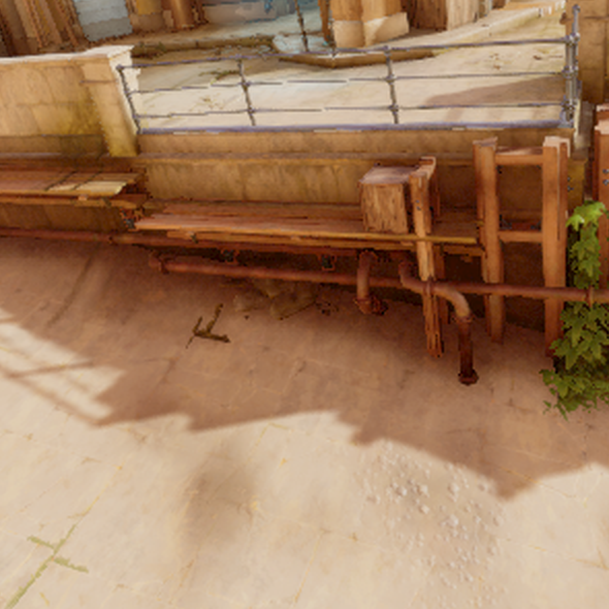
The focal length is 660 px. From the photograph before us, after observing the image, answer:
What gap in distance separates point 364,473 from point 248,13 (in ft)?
39.7

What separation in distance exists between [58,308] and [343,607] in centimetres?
616

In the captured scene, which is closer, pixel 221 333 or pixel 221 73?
pixel 221 333

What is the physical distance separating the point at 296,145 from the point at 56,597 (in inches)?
222

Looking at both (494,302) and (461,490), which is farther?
(494,302)

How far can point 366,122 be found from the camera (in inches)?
327

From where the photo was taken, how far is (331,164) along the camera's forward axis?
840cm

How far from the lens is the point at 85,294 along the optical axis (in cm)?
1044

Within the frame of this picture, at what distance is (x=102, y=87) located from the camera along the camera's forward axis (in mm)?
9182

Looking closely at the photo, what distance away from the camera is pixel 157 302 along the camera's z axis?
1008cm

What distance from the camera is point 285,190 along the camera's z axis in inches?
352

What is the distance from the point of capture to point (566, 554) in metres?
6.78

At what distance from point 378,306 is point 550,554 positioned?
11.7 feet

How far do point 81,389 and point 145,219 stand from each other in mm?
2410

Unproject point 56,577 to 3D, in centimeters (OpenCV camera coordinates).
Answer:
(-243, 265, 718)

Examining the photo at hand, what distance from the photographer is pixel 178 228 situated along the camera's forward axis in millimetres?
9112

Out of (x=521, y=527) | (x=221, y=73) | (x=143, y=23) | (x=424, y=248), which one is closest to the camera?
(x=521, y=527)

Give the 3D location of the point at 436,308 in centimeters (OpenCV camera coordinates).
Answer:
(168, 2, 825)

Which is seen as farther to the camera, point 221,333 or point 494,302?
point 221,333

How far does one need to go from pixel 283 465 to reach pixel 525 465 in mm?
2743

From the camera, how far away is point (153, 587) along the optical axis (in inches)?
276

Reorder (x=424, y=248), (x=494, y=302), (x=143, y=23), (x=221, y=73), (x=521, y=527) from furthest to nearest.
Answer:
(x=143, y=23) → (x=221, y=73) → (x=494, y=302) → (x=424, y=248) → (x=521, y=527)

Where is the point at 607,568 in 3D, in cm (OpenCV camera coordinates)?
(301, 257, 664)
